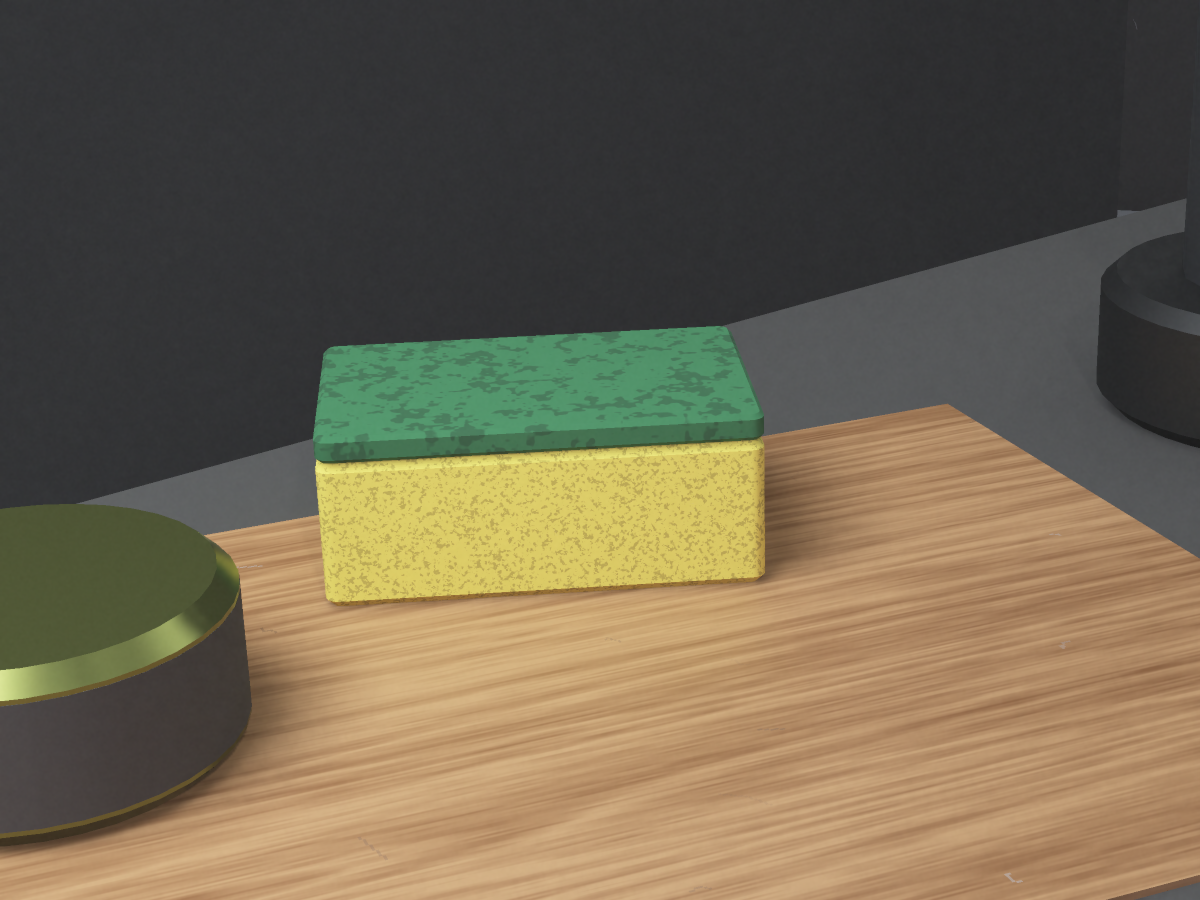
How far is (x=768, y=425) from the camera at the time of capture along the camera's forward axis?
60.6 cm

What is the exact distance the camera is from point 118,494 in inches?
22.64

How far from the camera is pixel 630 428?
1.618 feet

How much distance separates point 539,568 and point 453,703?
2.04 inches

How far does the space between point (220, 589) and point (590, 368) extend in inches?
4.86

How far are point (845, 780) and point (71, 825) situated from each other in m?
0.141

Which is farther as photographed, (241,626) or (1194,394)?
(1194,394)

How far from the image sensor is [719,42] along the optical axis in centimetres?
105.3

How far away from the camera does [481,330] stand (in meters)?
1.016

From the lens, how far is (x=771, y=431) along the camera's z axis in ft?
1.973

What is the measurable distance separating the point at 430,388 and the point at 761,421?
7.6cm

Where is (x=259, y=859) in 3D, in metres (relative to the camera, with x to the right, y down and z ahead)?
(-0.060, 0.073, 0.408)

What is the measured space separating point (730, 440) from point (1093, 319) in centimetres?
22.0

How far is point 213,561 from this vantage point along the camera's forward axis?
1.455 ft

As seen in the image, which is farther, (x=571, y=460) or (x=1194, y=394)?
(x=1194, y=394)

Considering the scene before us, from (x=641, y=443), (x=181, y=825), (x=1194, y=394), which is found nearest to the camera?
(x=181, y=825)

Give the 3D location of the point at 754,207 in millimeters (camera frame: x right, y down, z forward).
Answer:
(74, -115, 1094)

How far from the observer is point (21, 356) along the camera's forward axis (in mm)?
886

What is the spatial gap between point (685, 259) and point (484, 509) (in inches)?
23.29

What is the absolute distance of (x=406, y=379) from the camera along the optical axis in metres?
0.523

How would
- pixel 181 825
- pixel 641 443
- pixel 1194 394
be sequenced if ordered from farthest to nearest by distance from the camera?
pixel 1194 394 > pixel 641 443 > pixel 181 825

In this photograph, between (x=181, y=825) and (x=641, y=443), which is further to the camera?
(x=641, y=443)

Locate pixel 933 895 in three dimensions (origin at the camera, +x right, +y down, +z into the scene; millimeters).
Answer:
(57, 76, 390)
